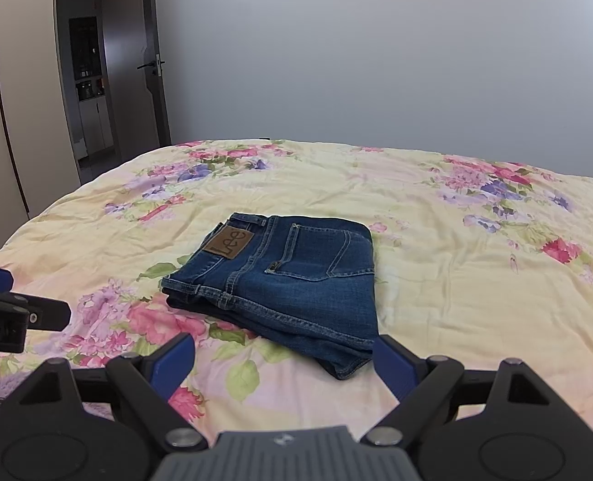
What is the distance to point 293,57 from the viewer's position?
197.9 centimetres

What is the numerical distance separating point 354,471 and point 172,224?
24.58 inches

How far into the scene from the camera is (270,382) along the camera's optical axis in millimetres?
318

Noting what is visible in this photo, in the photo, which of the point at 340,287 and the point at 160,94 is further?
the point at 160,94

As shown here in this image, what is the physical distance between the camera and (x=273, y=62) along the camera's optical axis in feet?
6.678

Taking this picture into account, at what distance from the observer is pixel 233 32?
6.601ft

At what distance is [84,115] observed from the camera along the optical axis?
3540mm

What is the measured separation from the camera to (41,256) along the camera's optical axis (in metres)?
0.507

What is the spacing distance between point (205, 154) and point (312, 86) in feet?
4.232

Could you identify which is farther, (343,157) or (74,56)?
(74,56)

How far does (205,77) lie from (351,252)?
226.4cm

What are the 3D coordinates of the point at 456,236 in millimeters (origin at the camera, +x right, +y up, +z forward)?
(276, 9, 544)

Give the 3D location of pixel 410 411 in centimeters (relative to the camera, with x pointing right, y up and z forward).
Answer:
(2.4, -3.5, 6.2)

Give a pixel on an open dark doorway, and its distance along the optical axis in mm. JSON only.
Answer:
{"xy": [88, 78], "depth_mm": 3548}

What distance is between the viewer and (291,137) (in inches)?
88.37

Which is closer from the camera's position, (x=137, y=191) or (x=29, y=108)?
(x=137, y=191)

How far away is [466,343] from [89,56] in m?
5.146

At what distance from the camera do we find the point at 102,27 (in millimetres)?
2108
